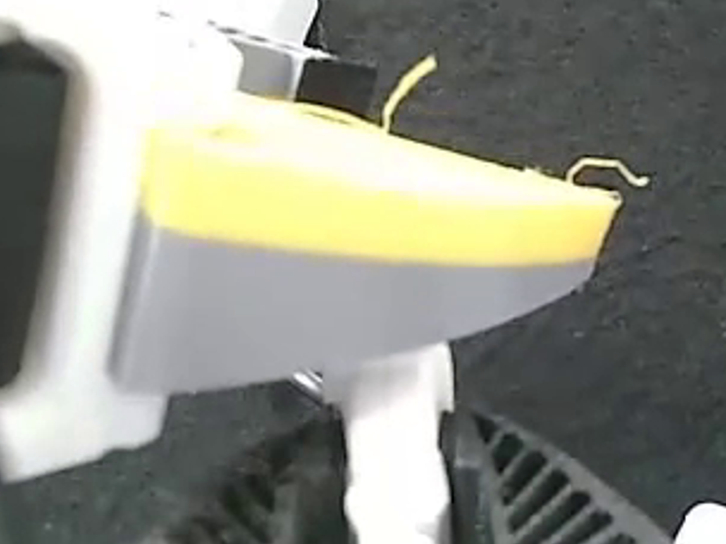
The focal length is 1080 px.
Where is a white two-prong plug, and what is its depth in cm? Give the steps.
Location: (400, 509)
Edge pixels: (349, 526), (450, 526)
Size in pixels = 450 - 349 = 101 px
Actual size ≈ 1.1 cm
Distance = focal length · actual size / size in pixels = 1080 · 1.1 / 101 = 11.8 cm
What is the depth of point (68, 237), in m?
0.095
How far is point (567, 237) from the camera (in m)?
0.126
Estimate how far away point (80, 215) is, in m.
0.095
